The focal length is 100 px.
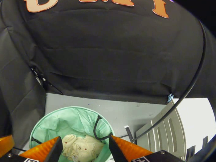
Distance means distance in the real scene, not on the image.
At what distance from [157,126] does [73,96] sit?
3.025 feet

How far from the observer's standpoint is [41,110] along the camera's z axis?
2.881 feet

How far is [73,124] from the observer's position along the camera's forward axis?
49.5cm

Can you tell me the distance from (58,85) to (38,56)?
0.404 m

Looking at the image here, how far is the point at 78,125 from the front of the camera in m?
0.497

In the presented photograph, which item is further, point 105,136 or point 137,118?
point 137,118

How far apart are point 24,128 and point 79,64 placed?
3.019 ft

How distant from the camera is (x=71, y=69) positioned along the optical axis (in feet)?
2.628

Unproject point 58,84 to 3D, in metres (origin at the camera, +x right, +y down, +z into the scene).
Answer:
(-0.504, 0.035, 0.914)

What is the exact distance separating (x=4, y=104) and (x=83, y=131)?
0.738m

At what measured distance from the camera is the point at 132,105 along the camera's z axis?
1.121 metres

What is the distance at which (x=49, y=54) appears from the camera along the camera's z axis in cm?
67.9

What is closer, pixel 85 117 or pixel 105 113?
pixel 85 117

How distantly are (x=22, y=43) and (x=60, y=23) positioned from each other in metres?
0.377

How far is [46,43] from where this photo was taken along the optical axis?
0.609m

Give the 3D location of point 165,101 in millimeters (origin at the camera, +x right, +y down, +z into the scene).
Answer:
(821, 271, 1174)

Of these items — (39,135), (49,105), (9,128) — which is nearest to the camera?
(39,135)

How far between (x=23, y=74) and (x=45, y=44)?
41.5cm

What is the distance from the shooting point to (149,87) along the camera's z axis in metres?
0.994

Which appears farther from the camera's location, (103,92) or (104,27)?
(103,92)

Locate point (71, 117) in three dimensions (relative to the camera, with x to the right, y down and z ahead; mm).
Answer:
(-188, 224, 469)

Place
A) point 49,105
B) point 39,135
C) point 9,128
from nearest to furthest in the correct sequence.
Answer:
point 39,135
point 9,128
point 49,105

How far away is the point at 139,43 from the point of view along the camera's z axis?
0.681 m
